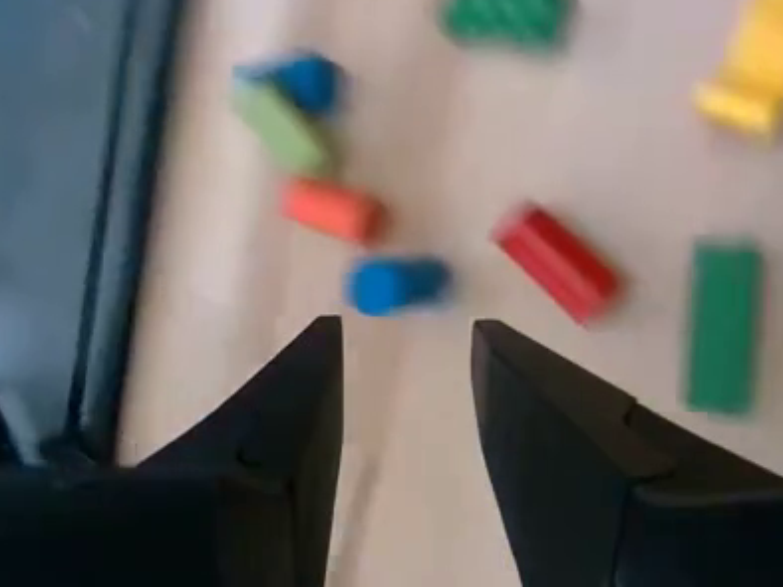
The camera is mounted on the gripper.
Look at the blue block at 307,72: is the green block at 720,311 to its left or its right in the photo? right
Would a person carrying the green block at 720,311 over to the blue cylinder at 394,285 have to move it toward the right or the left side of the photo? left
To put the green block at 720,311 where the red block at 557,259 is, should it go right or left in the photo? left
